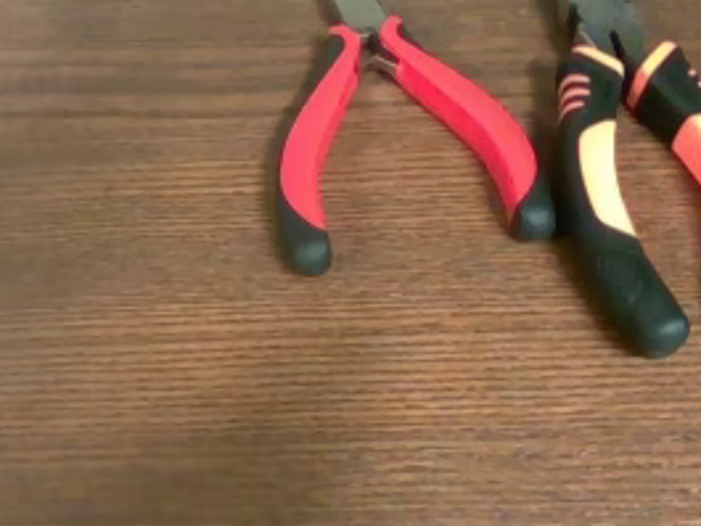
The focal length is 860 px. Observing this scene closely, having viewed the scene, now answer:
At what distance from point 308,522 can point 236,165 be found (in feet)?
0.334

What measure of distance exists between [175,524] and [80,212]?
0.298 ft

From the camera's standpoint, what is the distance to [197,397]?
20.6 centimetres

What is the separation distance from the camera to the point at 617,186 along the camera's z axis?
0.221 metres

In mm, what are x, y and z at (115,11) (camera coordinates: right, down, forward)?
(-77, -82, 274)

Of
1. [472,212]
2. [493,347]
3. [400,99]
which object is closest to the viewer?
[493,347]

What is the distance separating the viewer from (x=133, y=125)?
0.250 meters

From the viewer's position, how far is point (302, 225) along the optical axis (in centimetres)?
21.6

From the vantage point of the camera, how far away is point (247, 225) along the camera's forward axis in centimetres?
23.2

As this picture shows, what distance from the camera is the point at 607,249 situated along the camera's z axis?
0.210 metres

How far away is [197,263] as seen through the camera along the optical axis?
0.226 meters

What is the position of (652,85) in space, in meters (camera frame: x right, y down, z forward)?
(0.084, -0.049, 0.241)

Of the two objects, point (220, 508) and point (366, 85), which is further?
point (366, 85)

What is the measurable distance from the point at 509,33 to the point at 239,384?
0.141 metres

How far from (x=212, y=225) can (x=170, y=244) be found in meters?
0.012

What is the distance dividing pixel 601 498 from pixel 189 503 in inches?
3.63

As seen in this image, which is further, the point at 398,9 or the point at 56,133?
the point at 398,9

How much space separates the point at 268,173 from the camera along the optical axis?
24.1cm

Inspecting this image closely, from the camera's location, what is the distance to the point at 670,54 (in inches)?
9.58

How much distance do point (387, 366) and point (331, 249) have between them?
1.42 inches

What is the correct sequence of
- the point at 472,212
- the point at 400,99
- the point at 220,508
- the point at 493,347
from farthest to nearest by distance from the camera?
the point at 400,99 > the point at 472,212 > the point at 493,347 > the point at 220,508

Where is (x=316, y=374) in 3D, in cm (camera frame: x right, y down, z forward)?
(-0.9, 2.7, 21.0)

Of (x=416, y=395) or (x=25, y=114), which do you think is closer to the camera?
(x=416, y=395)
